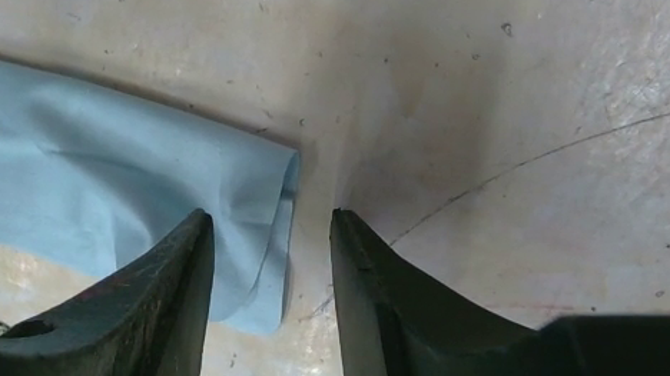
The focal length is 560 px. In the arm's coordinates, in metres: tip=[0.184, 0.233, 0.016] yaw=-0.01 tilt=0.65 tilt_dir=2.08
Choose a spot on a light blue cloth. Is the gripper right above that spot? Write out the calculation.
Light blue cloth: at (68, 170)
Going straight down, the gripper lands at: (282, 210)
Gap right in the image: about -0.068 m
Gap up in the image: about 0.003 m
Image right, in the arm's axes = (cos(yaw), sin(yaw)) = (cos(-0.01), sin(-0.01)) = (1.000, -0.010)
Image up, in the arm's axes = (-sin(yaw), cos(yaw)) = (0.010, 1.000)
Move = gap right * image right + gap up * image up = -0.068 * (1.000, -0.010) + 0.003 * (0.010, 1.000) = (-0.068, 0.004) m
Target = tip + move = (0.184, 0.233) + (-0.068, 0.004) = (0.116, 0.237) m
Distance to move = sqrt((-0.068)^2 + 0.004^2) = 0.068 m
Lined up (within 0.02 m)? 0.068 >= 0.02, so no
